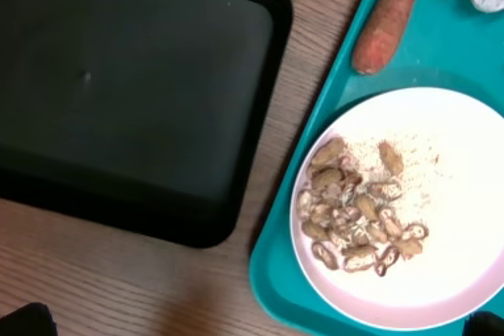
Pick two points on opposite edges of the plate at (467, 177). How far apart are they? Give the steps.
True span ≈ 19.0 cm
Edge pixels: (413, 88), (413, 330)
Span in the image = 330 - 88 = 242 px
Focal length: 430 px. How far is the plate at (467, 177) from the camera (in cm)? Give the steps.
Distance = focal length * true span / span in the image = 430 * 19.0 / 242 = 33.8 cm
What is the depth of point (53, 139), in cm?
31.5
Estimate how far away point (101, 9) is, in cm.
30.0
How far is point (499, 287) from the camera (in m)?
0.334
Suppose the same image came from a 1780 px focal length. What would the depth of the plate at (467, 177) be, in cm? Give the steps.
Distance = focal length * true span / span in the image = 1780 * 19.0 / 242 = 139.8 cm
